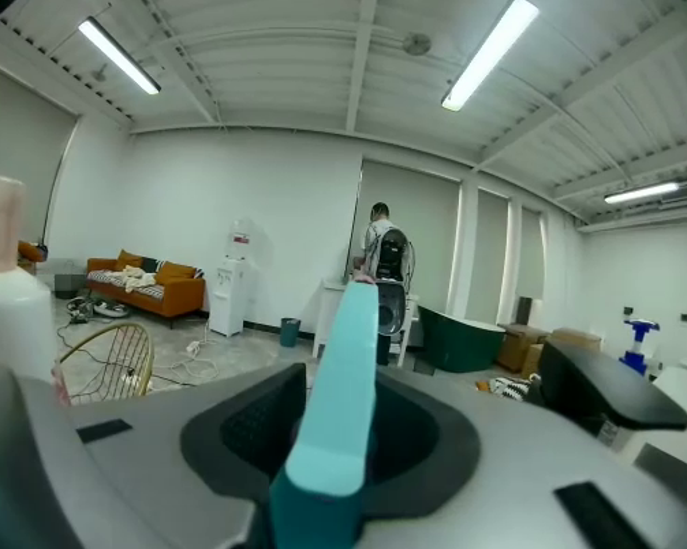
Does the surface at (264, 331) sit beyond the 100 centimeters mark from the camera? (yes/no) Yes.
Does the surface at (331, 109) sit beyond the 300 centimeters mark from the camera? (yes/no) No.
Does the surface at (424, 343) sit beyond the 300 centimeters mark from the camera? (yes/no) No.
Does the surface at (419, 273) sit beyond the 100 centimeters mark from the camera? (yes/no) Yes.
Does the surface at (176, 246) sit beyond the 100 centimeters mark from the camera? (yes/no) Yes.
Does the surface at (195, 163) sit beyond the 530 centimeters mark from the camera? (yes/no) No.
